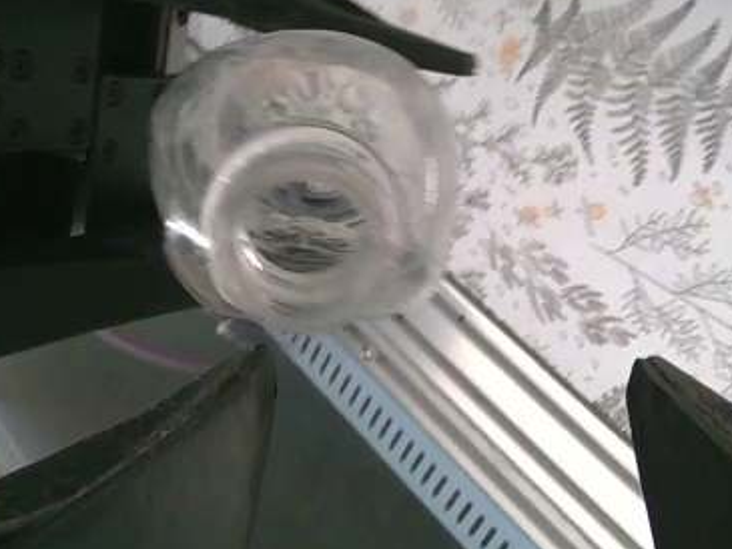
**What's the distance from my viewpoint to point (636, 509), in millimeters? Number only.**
421

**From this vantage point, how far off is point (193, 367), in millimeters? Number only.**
662

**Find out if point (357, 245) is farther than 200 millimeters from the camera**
no

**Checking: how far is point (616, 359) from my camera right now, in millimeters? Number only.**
422

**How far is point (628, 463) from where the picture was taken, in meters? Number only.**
0.422

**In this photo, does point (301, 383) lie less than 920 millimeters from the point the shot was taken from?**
yes

